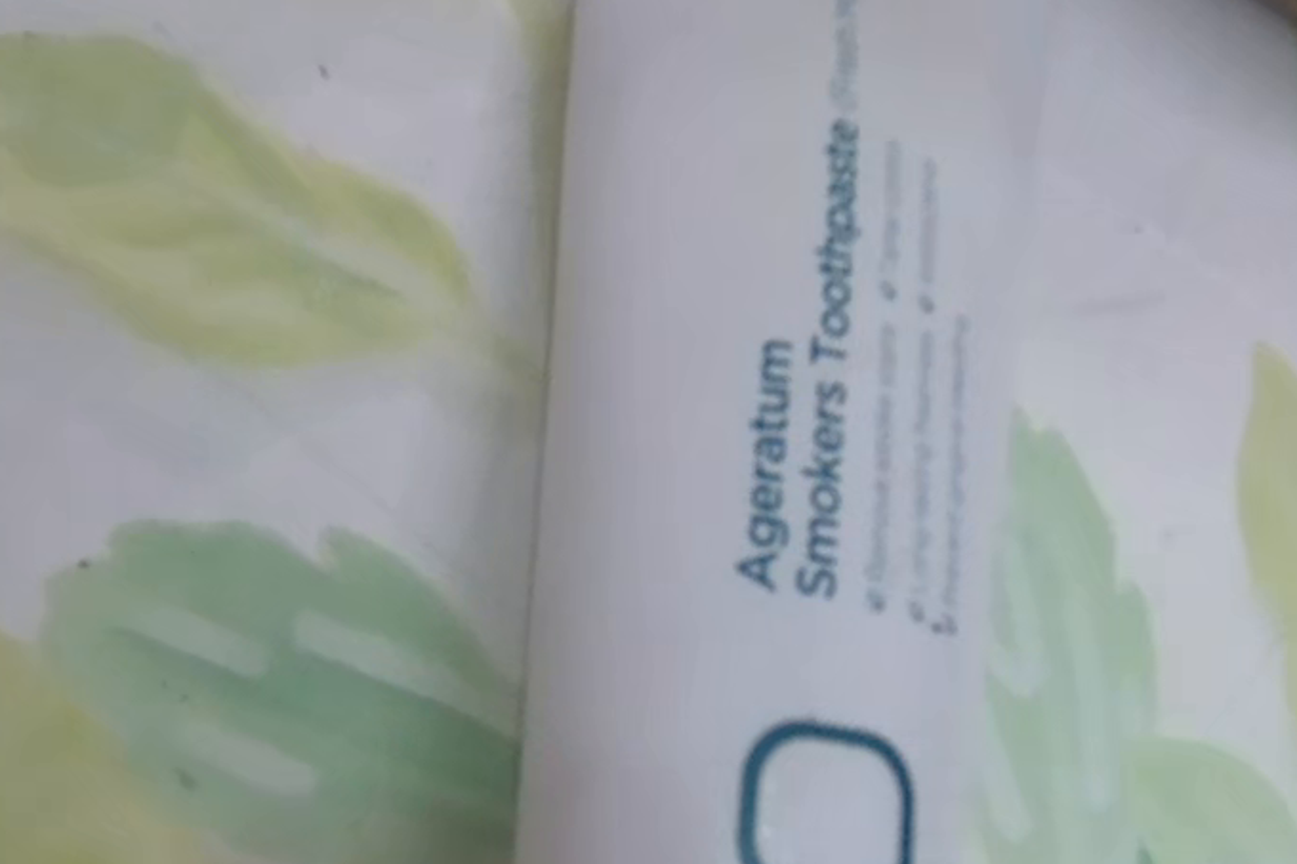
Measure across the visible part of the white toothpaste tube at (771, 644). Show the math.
Physical span ≈ 3.4 cm
Edges: (533, 627), (976, 659)
Span in the image = √((976 - 533)² + (659 - 627)²) = 444 px
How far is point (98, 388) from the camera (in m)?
0.10
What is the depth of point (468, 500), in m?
0.10
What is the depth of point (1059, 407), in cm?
11.6
